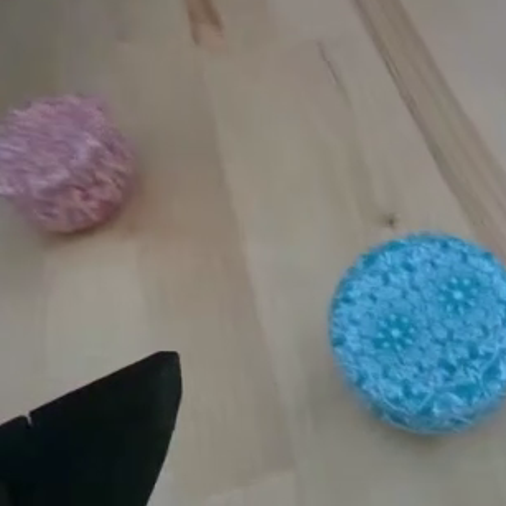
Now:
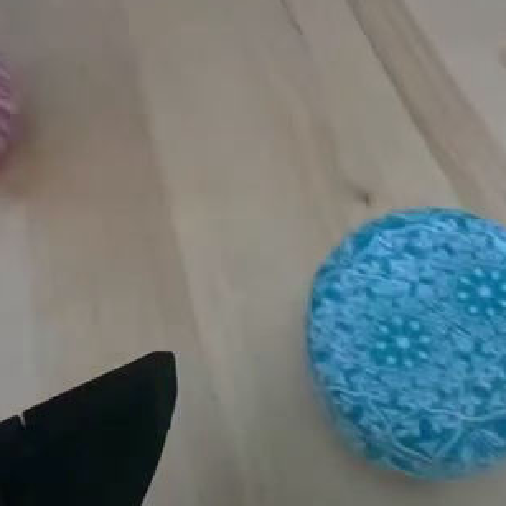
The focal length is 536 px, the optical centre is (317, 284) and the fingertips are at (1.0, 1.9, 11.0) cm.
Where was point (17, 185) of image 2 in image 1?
[133, 224]
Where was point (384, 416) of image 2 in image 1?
[379, 383]
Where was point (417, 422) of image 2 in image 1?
[401, 388]
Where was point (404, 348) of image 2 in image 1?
[396, 337]
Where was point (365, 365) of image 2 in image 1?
[367, 348]
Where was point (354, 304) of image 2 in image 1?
[361, 306]
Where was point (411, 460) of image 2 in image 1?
[401, 416]
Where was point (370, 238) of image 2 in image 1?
[375, 257]
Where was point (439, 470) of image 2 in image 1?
[424, 424]
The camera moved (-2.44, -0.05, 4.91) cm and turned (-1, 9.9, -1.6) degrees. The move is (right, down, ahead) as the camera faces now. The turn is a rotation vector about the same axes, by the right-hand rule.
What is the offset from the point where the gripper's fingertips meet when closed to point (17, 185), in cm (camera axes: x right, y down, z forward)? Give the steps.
Match in image 1: (133, 224)
Lens distortion: small, but there's too little parallax to triangulate reliably
Estimated depth: about 18.9 cm
Right of the camera = (x - centre x) * depth / focal length = (17 - 317) * 18.9 / 536 = -10.6 cm
Down from the camera = (y - centre y) * depth / focal length = (185 - 284) * 18.9 / 536 = -3.5 cm
Offset = (right, down, depth) - fingertips = (-10.6, -3.5, 18.9) - (1.0, 1.9, 11.0) = (-11.6, -5.4, 7.9) cm
Between the fingers? no
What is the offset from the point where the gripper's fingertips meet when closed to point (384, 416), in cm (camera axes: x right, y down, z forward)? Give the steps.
Match in image 1: (379, 383)
Lens distortion: small
Without the rotation = (379, 383) rotated by (1, -9.9, 1.6) degrees = (283, 373)
Parallax in x = 283 - 384 = -101 px
Pixels from centre = 283 - 317 = -34 px
Depth = (focal length * move right - pixels from centre * move ahead) / parallax = (536 * (-2.44) - (-34) * 4.91) / (-101) = (-1307.84 - (-166.94)) / (-101) = -1140.9 / (-101) = 11.3 cm
Right of the camera = (x - centre x) * depth / focal length = (384 - 317) * 11.3 / 536 = 1.4 cm
Down from the camera = (y - centre y) * depth / focal length = (416 - 284) * 11.3 / 536 = 2.8 cm
Offset = (right, down, depth) - fingertips = (1.4, 2.8, 11.3) - (1.0, 1.9, 11.0) = (0.4, 0.9, 0.3) cm
Between the fingers? yes
